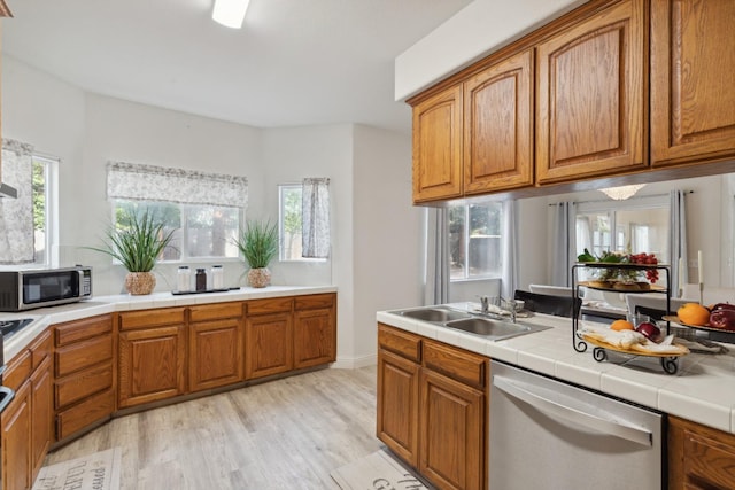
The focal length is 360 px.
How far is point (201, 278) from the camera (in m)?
3.50
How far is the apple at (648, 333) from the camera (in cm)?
140.3
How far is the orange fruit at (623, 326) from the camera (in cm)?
151.8
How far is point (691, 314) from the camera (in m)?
1.34
